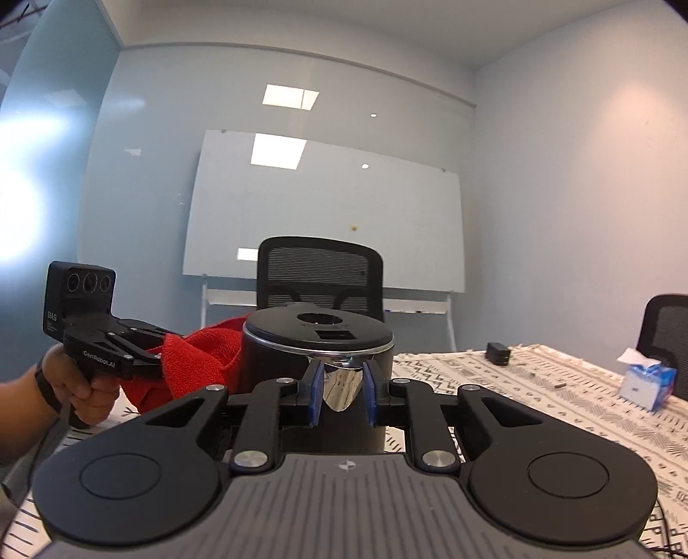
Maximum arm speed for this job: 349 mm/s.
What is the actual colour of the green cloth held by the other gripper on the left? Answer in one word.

Red

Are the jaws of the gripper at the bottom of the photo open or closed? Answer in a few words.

Partly open, with a gap

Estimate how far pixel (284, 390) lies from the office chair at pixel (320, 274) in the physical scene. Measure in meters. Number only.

0.95

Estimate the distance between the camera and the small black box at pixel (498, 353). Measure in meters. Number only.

0.67

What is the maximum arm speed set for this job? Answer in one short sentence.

The maximum arm speed is 349 mm/s.

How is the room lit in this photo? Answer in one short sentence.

The room is brightly lit indoors, with light reflections showing on the whiteboard and the walls.

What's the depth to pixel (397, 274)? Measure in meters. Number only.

1.95

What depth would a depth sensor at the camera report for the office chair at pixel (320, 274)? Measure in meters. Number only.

1.04

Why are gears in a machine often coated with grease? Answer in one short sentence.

Grease reduces friction and wear between the gear teeth.

